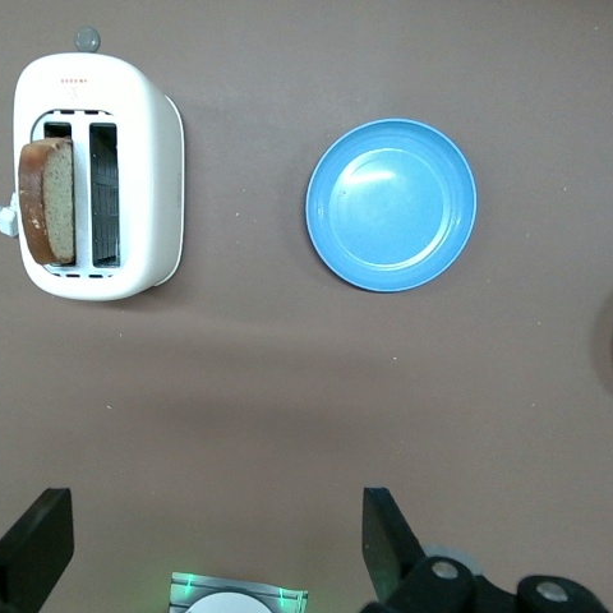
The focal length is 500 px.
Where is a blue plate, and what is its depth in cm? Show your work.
Pixel: (392, 190)
Edge pixels: (390, 119), (390, 290)
Span in pixels = 290 − 119 = 171 px
True span ≈ 19.7 cm
Depth = focal length × true span / span in pixels = 500 × 19.7 / 171 = 57.6 cm
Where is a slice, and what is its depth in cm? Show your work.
Pixel: (46, 160)
Edge pixels: (45, 139), (48, 263)
Span in pixels = √((48 − 45)² + (263 − 139)²) = 124 px
True span ≈ 10.1 cm
Depth = focal length × true span / span in pixels = 500 × 10.1 / 124 = 40.7 cm
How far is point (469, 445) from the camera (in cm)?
64.9
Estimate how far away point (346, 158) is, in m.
0.578
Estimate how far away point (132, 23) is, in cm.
57.1
